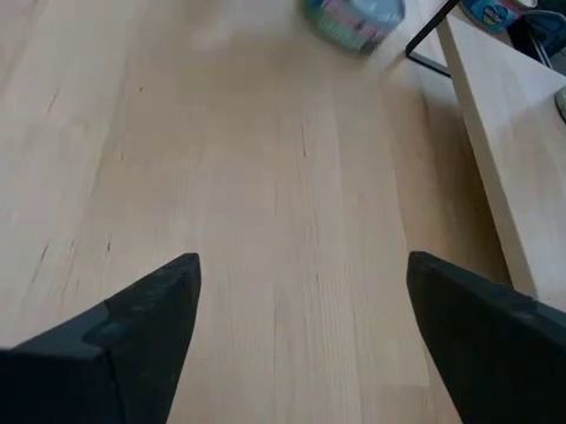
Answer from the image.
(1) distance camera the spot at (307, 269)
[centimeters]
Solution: roughly 20.2 cm
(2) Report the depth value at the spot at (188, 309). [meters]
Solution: roughly 0.093 m
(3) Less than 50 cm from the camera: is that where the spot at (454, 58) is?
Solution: yes
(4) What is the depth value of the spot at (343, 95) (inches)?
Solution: roughly 11.3 in
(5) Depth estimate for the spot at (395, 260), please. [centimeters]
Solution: roughly 23.4 cm
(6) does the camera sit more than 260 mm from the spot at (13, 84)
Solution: no
